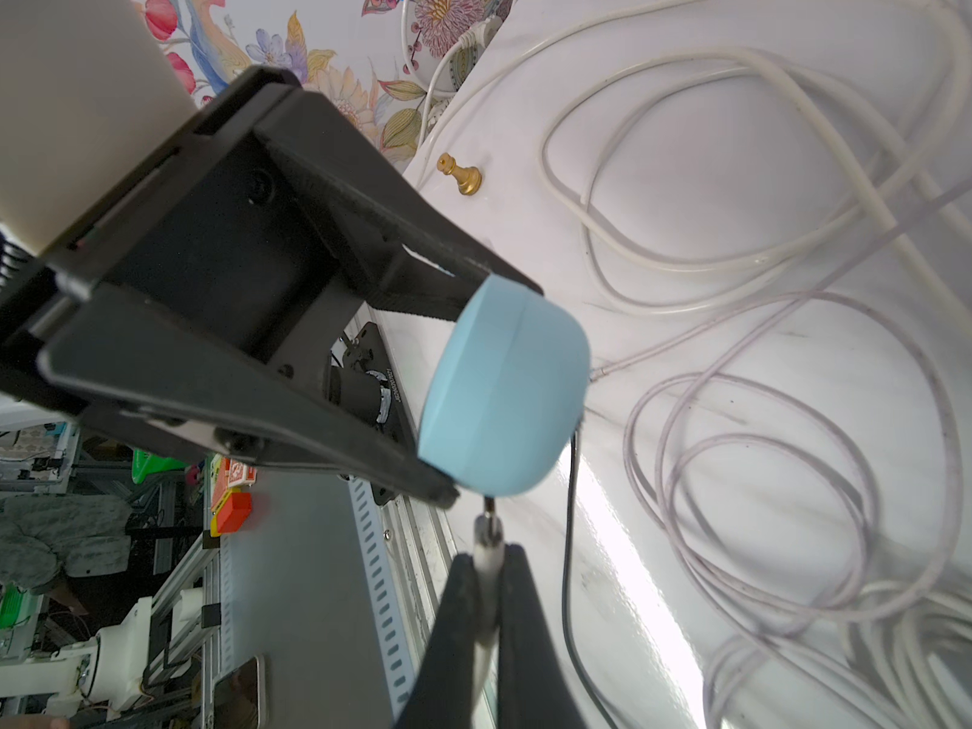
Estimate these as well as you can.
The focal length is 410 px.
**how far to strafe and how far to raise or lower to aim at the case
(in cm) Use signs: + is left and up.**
-0.5, +5.0

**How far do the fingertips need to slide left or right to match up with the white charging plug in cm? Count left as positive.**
-0.3

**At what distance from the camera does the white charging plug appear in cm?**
8.6

